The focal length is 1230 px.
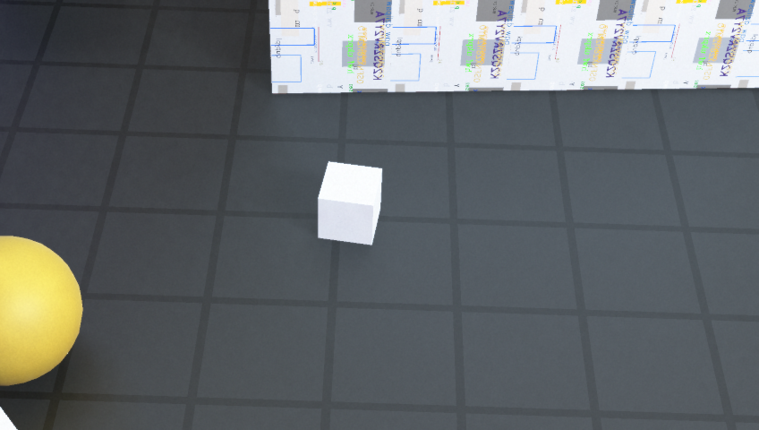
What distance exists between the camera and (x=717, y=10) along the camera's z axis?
59.5 cm

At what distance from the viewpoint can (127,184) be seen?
564 mm

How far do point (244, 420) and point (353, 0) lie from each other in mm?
212

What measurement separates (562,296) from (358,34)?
0.541ft

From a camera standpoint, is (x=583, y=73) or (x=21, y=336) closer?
(x=21, y=336)

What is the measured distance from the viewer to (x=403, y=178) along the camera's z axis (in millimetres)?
573

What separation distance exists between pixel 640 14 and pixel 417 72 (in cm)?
11.1

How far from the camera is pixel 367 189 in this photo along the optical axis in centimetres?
53.2

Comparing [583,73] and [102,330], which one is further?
[583,73]

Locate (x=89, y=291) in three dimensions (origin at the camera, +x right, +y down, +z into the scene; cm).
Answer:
(-12.2, 3.2, 51.6)

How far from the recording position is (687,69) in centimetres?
61.9

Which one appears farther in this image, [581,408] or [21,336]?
[581,408]

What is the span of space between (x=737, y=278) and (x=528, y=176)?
10.6 cm

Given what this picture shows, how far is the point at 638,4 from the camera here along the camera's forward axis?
0.59m

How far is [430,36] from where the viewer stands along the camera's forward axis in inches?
23.44

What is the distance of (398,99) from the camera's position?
615 mm

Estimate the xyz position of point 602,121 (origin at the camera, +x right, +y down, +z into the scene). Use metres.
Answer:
(0.110, -0.046, 0.608)

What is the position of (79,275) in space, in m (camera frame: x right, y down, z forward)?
(-0.127, 0.026, 0.523)

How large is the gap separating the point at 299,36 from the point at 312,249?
114mm

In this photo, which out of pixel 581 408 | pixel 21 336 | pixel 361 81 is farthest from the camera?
pixel 361 81

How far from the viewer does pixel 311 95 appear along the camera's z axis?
0.61 m

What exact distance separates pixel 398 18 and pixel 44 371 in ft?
0.78

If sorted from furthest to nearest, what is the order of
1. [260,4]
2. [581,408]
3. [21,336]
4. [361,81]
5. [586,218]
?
[260,4]
[361,81]
[586,218]
[581,408]
[21,336]
